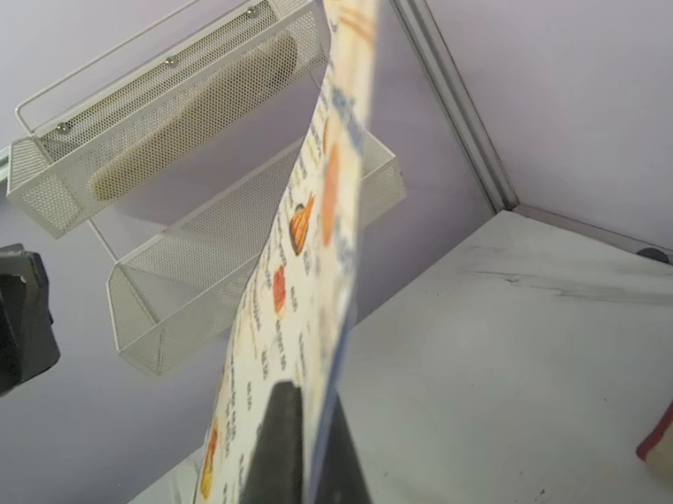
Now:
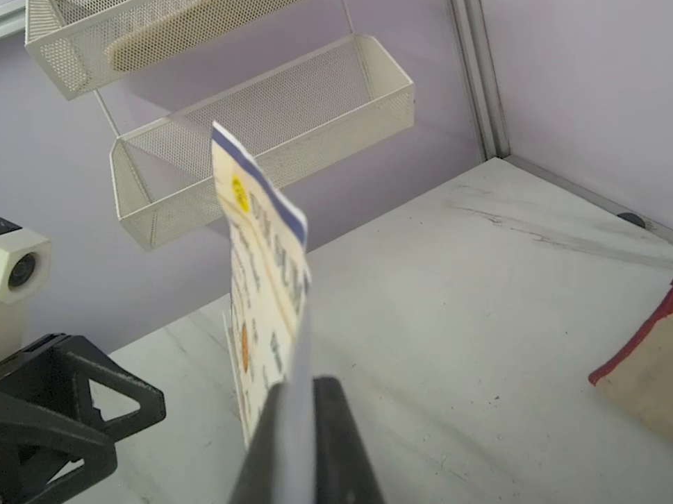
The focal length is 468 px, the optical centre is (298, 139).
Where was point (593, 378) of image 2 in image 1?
[642, 452]
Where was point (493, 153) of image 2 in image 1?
[501, 206]
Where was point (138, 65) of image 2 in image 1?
[121, 191]
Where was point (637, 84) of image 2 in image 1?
[619, 117]
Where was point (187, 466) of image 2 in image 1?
out of view
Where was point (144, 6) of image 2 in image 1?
[119, 135]
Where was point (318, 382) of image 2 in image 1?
on the gripper
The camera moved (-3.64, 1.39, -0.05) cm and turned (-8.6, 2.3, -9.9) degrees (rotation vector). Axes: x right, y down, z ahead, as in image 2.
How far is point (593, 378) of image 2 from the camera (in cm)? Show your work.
Same point in image 1: (642, 452)
Lens distortion: small, but non-square pixels can throw off triangulation
Depth ≈ 33.8 cm
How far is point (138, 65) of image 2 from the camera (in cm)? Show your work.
Same point in image 1: (121, 191)
Lens distortion: small
With the camera's turn undone = (121, 191) rotated by (8.6, -2.3, 9.9) degrees = (99, 88)
Parallax in x = 99 − 138 = -39 px
Pixels from centre = 99 − 298 = -199 px
Depth = (focal length × move right − pixels from centre × move ahead) ÷ parallax = (468 × (-3.64) − (-199) × (-0.05)) ÷ (-39) = (-1703.52 − 9.95) ÷ (-39) = -1713.47 ÷ (-39) = 43.9 cm
